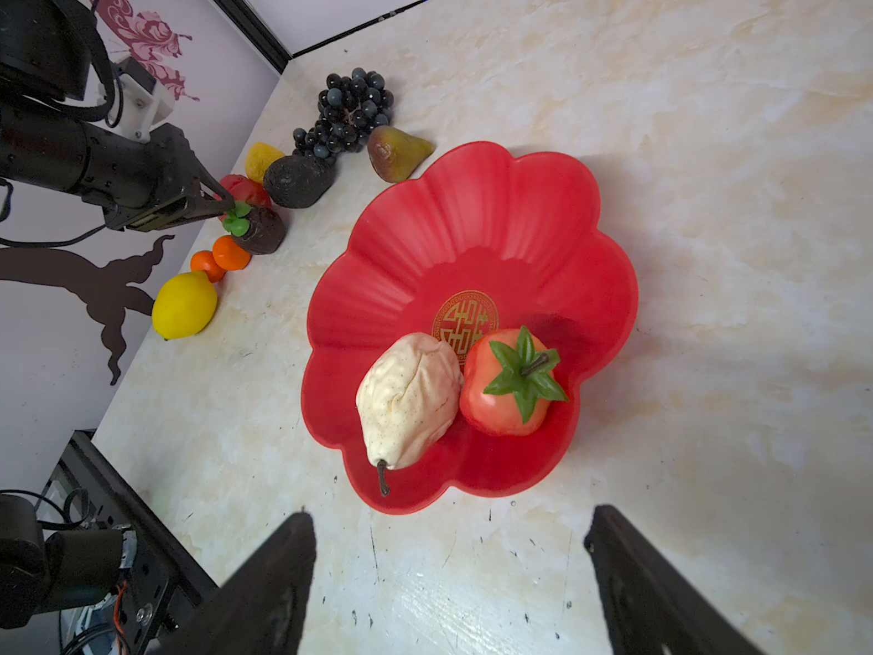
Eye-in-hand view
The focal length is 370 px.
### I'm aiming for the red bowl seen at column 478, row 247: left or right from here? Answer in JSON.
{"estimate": "right"}

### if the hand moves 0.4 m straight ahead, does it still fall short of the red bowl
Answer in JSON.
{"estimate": false}

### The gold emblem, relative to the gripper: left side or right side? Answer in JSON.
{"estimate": "right"}

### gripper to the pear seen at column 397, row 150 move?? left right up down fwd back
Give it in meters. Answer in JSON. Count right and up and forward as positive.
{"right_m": -0.059, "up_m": 0.062, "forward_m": 0.345}

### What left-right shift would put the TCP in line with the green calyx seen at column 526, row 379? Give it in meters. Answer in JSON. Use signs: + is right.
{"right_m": 0.039}

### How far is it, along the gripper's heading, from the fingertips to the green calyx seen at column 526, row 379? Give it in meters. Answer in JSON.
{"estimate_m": 0.105}

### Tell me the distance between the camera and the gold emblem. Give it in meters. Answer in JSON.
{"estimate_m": 0.303}

